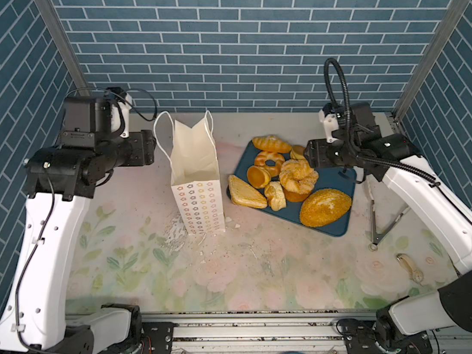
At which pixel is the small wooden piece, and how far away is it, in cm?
(415, 275), 83.4 cm
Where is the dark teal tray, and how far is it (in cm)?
(345, 183), 103.3 cm
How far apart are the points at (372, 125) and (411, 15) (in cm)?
58.8
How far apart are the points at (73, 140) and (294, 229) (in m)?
0.679
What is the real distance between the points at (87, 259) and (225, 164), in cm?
49.9
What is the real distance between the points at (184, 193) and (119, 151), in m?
0.240
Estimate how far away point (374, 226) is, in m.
0.932
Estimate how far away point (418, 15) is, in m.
0.976
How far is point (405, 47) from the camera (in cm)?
106.5
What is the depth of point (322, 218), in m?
0.913
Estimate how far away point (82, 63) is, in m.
1.109
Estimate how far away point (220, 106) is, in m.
1.278
